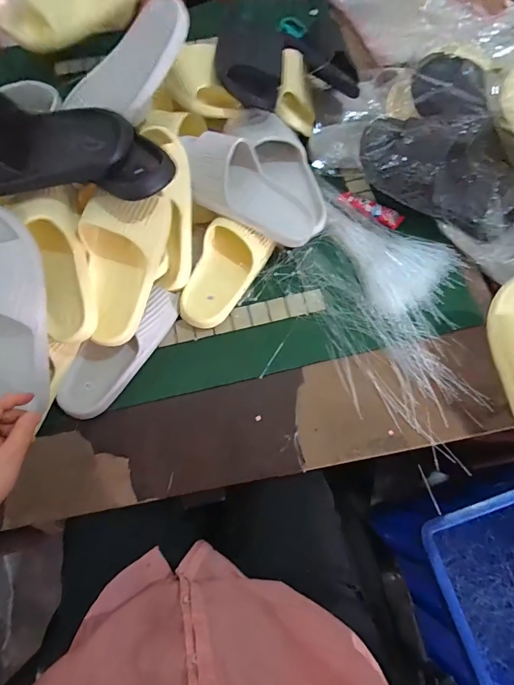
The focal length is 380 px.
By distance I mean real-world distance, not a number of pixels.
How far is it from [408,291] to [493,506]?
37.1 cm

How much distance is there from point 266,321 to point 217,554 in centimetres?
34.5

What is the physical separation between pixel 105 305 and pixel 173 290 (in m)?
0.111

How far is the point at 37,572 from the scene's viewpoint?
0.992 m

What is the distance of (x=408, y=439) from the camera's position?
0.547 metres

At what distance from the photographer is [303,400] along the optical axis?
0.573 m

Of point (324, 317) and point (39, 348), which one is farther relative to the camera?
point (324, 317)

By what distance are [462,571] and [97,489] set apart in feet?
3.015

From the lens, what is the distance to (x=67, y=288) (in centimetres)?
49.1

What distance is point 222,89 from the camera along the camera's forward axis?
65.7 centimetres

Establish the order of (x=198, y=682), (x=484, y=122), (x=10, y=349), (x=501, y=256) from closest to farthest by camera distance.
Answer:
(x=198, y=682) < (x=10, y=349) < (x=484, y=122) < (x=501, y=256)

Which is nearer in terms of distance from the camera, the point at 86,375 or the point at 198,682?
the point at 198,682

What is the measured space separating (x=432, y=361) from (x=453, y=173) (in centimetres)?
28.5

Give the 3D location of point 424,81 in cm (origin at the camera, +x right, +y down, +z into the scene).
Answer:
(25.8, -40.1, 59.4)

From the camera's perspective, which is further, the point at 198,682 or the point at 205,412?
the point at 205,412

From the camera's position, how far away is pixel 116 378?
0.582 metres

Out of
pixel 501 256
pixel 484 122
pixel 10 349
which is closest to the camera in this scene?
pixel 10 349

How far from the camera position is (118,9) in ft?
2.531

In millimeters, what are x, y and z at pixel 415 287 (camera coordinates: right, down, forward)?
(254, -88, 616)

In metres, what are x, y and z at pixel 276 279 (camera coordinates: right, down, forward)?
(0.033, -0.103, 0.628)

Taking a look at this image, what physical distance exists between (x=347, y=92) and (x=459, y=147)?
0.260 metres

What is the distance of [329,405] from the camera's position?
567 millimetres

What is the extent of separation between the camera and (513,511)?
100.4cm
